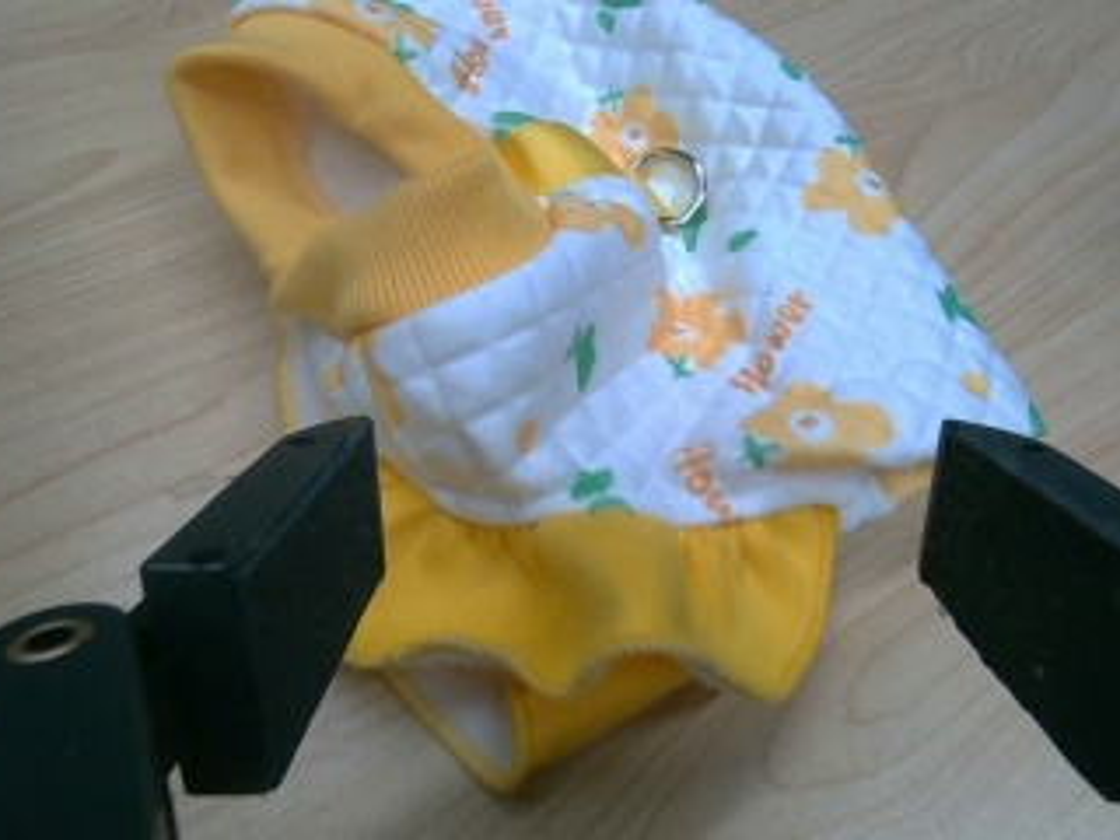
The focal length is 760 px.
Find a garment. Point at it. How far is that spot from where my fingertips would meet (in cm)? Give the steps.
Where the fingertips would meet: pixel (646, 471), depth ~ 11.4 cm
Garment: pixel (628, 330), depth ~ 16.5 cm
Forward = object depth - fingertip depth = 16.5 - 11.4 = 5.1 cm
Right of the fingertips ~ 0.0 cm
Down from the fingertips ~ -2.7 cm
Distance = sqrt(forward**2 + right**2 + down**2) = sqrt(5.1**2 + 0.0**2 + (-2.7)**2) = 5.8 cm
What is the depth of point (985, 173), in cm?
24.6
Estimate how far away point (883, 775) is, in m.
0.144
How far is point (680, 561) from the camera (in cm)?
12.5
